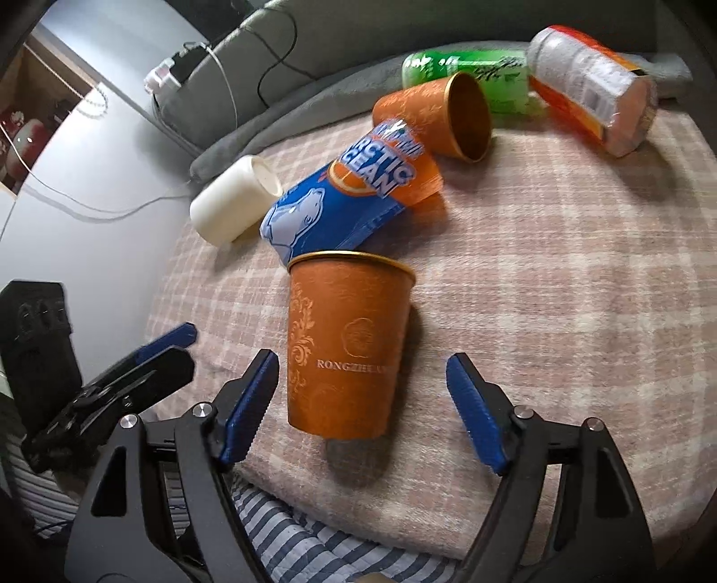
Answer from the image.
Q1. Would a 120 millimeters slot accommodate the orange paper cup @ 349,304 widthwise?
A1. yep

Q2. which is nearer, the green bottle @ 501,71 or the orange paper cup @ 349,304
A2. orange paper cup

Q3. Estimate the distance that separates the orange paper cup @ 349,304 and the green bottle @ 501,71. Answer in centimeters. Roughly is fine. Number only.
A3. 22

